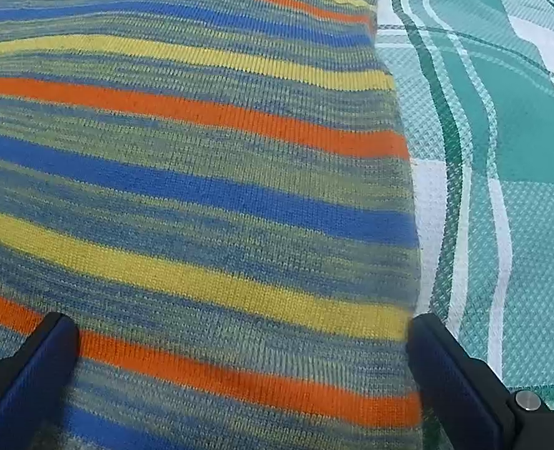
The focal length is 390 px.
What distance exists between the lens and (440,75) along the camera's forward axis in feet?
0.491

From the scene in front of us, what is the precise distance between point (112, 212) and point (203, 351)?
0.143 ft

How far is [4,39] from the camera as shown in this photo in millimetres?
127

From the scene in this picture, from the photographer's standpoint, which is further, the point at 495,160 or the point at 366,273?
the point at 495,160

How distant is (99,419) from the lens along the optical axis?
75 mm

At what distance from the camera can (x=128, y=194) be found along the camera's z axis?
9.9cm

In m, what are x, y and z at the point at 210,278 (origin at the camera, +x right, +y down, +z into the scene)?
(-0.016, 0.013, 0.092)

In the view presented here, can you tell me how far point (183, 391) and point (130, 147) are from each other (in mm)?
70

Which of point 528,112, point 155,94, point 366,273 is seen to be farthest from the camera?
point 528,112

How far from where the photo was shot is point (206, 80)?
124mm

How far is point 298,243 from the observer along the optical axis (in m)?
0.099

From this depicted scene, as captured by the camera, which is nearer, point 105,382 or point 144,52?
point 105,382

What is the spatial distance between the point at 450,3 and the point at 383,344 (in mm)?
222

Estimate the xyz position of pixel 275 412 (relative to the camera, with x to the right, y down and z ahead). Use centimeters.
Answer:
(0.0, 4.3, 8.1)

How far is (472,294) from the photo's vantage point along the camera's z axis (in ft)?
0.330

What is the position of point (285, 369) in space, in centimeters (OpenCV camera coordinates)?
(0.2, 3.4, 8.6)

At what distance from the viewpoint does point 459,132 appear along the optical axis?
0.131 meters

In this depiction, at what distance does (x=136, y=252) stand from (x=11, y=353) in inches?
1.72

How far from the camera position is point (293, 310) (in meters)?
0.092

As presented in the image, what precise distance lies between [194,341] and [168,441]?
0.025 m

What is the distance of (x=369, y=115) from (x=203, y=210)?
0.066m

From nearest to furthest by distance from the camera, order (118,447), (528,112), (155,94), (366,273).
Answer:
(118,447)
(366,273)
(155,94)
(528,112)

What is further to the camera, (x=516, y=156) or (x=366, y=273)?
(x=516, y=156)
